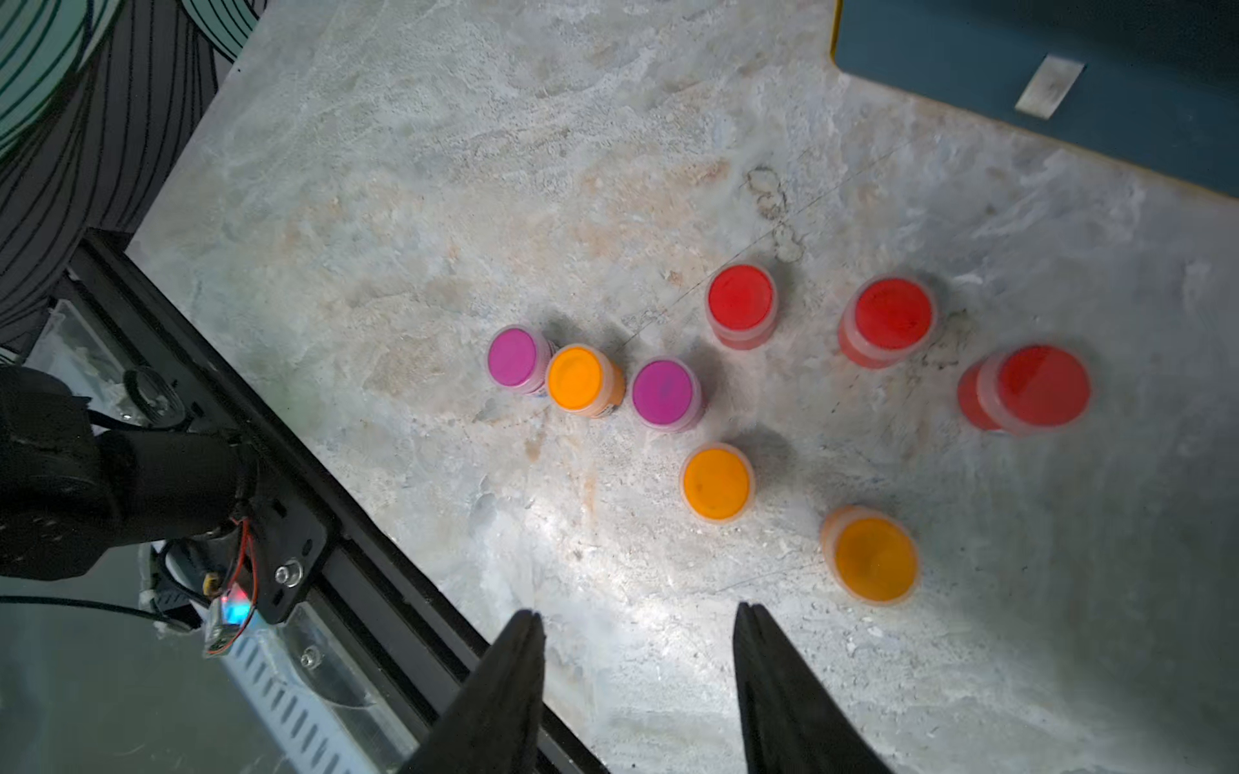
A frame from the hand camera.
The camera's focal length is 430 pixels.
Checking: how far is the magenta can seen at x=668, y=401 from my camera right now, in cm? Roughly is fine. 20 centimeters
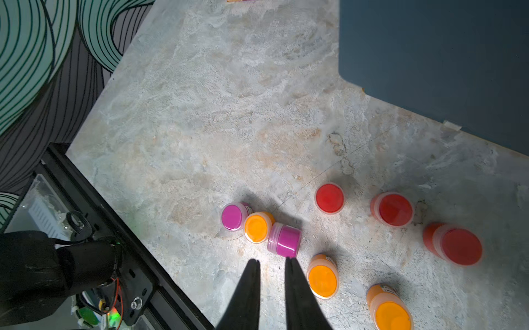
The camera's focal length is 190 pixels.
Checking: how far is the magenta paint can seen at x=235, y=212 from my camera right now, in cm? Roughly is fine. 23 centimeters
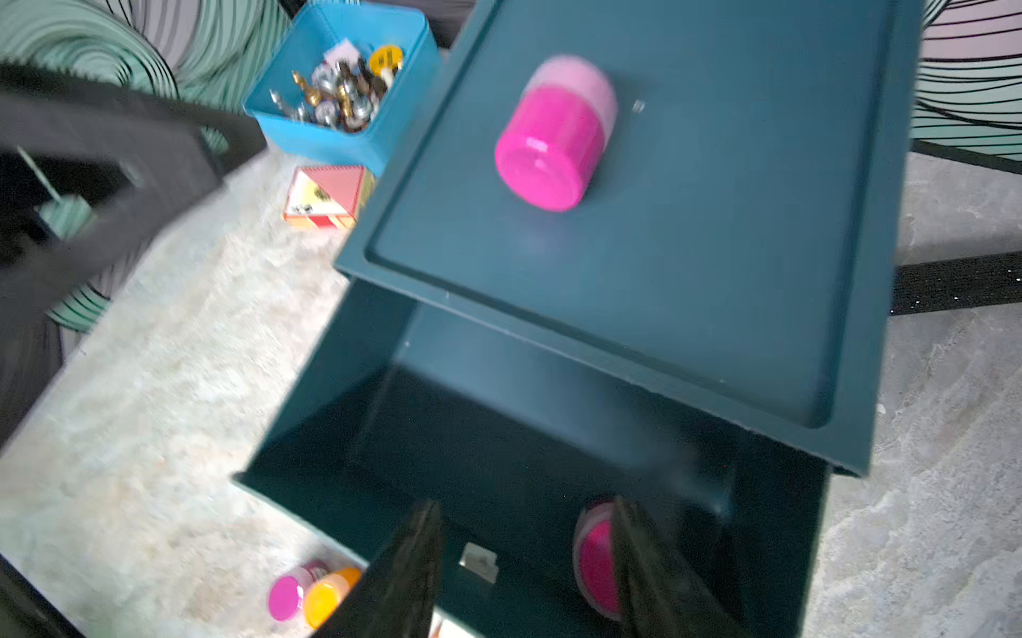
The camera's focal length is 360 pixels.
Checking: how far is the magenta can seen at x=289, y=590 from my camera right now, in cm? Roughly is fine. 29 centimeters
